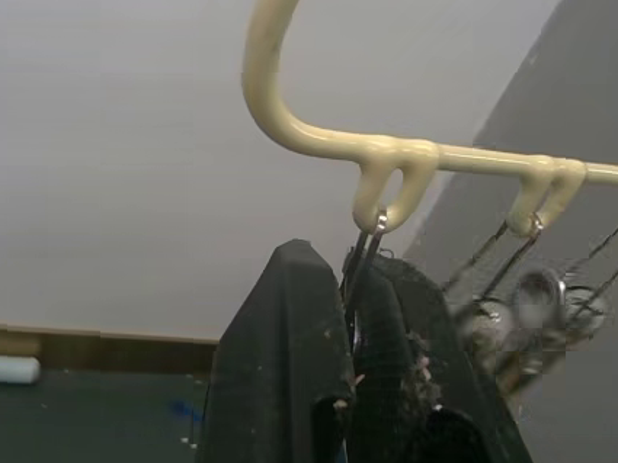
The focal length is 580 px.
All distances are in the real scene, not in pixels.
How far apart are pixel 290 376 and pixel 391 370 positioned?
1.4 cm

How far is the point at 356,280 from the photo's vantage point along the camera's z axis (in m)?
0.09

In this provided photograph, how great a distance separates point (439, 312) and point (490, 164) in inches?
1.76

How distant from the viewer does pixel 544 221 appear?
13.5 cm

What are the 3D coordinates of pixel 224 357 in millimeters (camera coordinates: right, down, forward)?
(-11, 16, 72)

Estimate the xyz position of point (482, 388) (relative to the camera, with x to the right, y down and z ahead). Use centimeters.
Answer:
(2.1, 1.9, 7.0)

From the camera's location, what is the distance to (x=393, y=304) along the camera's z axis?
79mm

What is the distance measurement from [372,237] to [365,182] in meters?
0.01

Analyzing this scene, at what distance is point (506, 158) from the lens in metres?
0.12

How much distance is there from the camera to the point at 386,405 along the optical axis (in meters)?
0.07

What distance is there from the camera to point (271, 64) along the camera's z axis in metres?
0.08

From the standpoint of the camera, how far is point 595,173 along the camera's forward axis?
13.5cm

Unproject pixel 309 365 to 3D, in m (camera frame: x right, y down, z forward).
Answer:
(0.000, 0.016, 0.067)

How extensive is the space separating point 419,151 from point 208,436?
58 mm

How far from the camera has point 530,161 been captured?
4.69 inches

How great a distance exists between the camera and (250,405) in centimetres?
6.3
